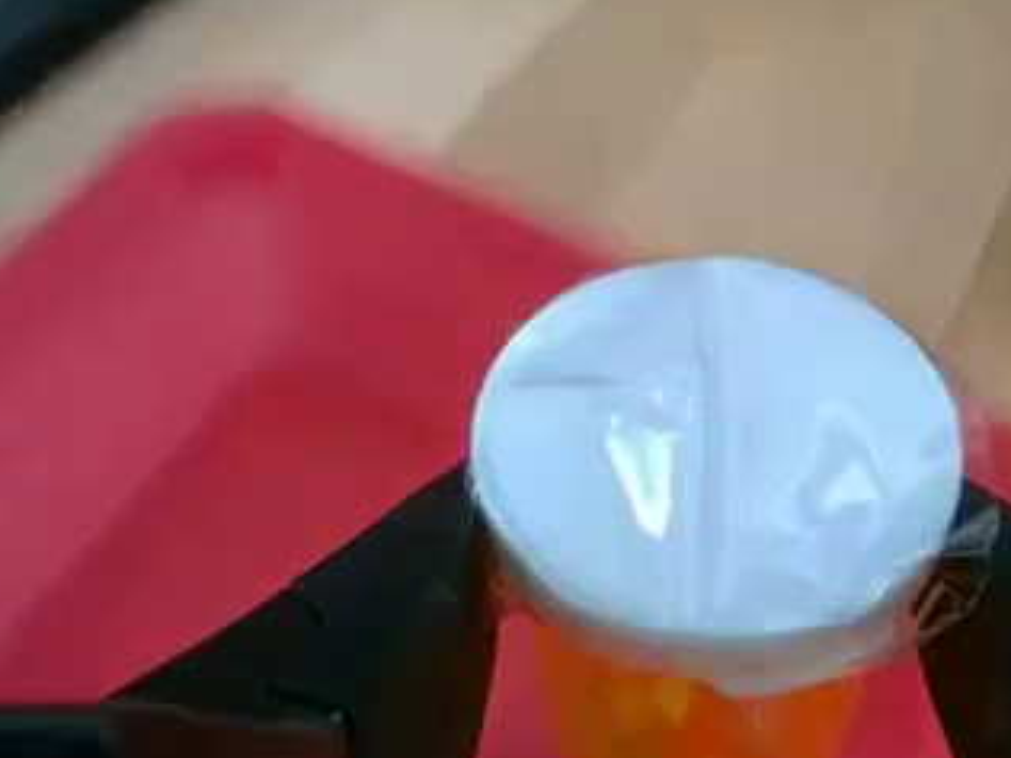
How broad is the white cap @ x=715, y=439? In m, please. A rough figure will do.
0.04 meters
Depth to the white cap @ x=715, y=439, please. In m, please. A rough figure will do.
0.10 meters
